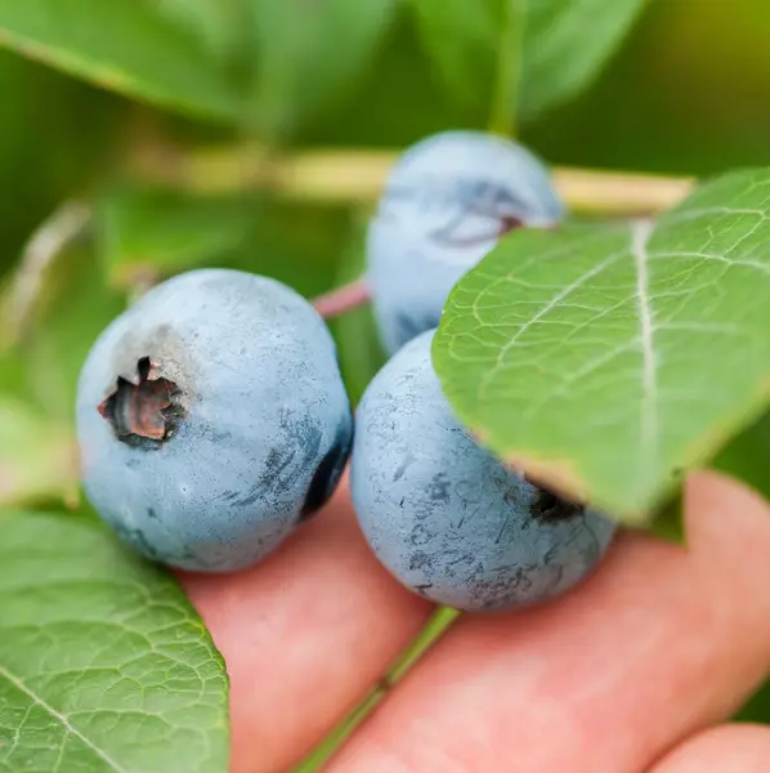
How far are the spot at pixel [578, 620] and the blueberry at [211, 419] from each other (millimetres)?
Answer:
27 mm
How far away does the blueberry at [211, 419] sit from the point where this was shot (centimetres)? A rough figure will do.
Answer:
8 cm
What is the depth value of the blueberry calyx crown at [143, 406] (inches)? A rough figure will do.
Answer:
3 in
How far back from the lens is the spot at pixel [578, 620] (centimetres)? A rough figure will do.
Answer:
9 cm
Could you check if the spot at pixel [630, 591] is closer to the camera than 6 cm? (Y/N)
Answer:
N
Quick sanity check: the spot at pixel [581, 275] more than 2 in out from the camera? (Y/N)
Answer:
Y
